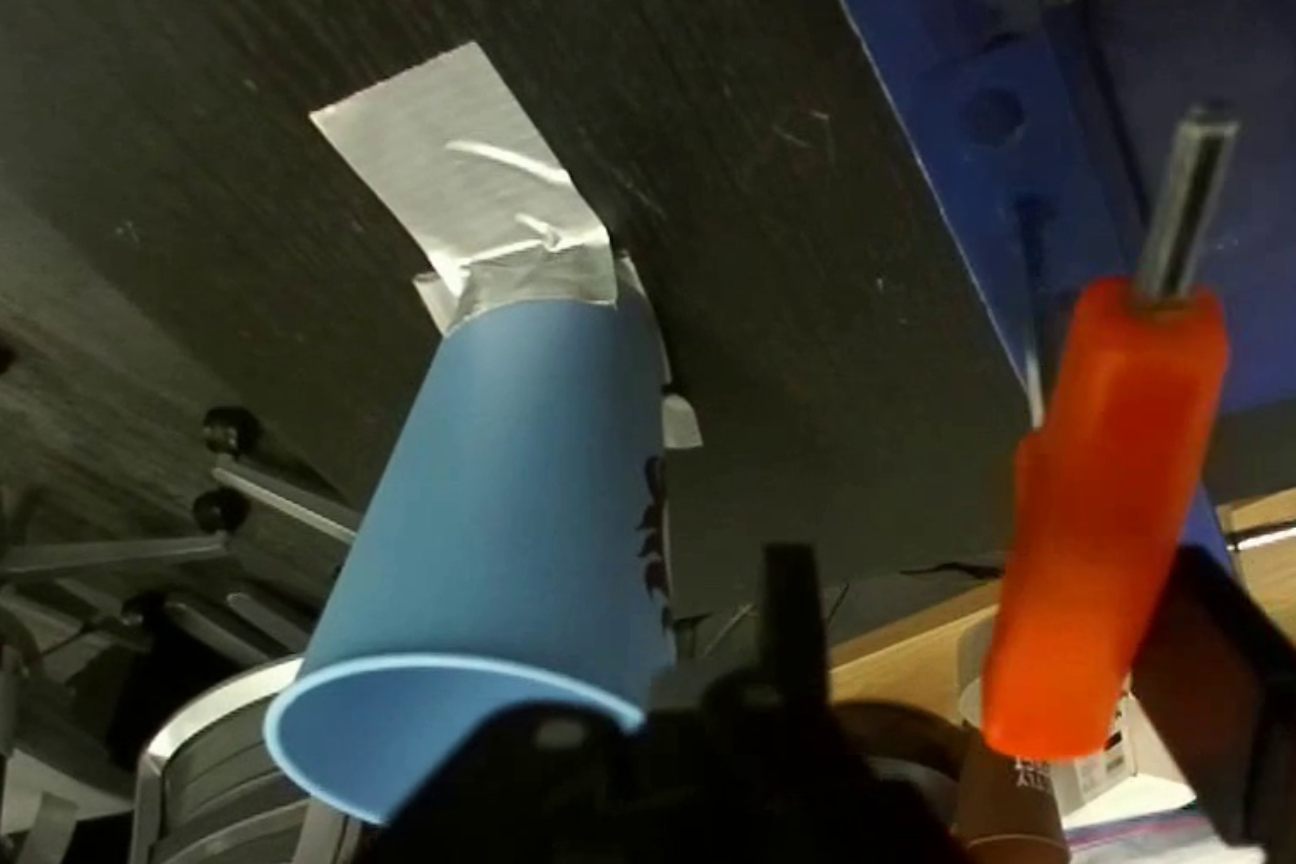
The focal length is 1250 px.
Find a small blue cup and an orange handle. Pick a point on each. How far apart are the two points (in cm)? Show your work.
Small blue cup: at (494, 608), depth: about 24.4 cm
Orange handle: at (1109, 468), depth: about 14.2 cm
Gap in the image plane: about 9.6 cm
Depth gap = 24.4 - 14.2 = 10.2 cm
Distance = sqrt(gap in the image plane^2 + depth gap^2) = sqrt(9.6^2 + 10.2^2) = 14.0 cm
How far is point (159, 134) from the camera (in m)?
0.301
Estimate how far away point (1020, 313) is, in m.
0.229
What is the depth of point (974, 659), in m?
0.919
